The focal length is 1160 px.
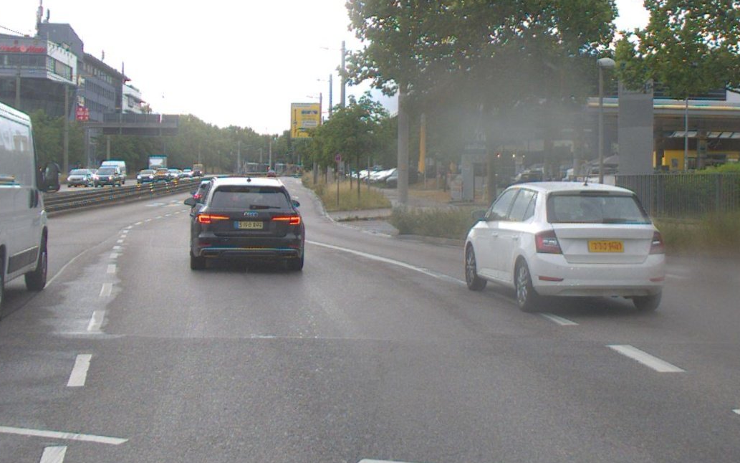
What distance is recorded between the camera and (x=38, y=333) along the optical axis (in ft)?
37.0

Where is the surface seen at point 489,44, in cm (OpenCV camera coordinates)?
(308, -458, 2937)

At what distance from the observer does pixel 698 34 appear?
71.1 feet

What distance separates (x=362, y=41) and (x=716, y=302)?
1851cm

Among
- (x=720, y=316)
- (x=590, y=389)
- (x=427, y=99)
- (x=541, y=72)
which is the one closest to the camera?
(x=590, y=389)

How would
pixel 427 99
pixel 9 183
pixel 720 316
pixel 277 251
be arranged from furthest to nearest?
1. pixel 427 99
2. pixel 277 251
3. pixel 720 316
4. pixel 9 183

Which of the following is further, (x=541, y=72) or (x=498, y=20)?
(x=541, y=72)

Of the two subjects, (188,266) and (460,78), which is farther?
(460,78)

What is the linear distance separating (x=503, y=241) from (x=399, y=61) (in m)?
18.4

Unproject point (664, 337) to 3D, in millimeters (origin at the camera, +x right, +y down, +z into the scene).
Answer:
(2849, 979, 11171)

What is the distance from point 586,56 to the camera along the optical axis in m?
31.6

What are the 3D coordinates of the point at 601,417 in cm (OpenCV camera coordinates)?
(149, 114, 749)

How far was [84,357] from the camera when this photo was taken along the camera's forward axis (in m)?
9.96

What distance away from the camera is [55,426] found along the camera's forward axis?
7.34 meters

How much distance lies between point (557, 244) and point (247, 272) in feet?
21.1

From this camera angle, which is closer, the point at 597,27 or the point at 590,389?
the point at 590,389

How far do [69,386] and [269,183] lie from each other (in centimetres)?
885

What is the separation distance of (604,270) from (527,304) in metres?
1.91

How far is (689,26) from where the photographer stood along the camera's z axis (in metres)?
22.1

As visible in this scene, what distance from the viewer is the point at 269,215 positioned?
1723 centimetres

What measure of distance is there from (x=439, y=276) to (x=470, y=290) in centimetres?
211

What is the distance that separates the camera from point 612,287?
40.7 feet

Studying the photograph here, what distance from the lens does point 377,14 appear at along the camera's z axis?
31.4m
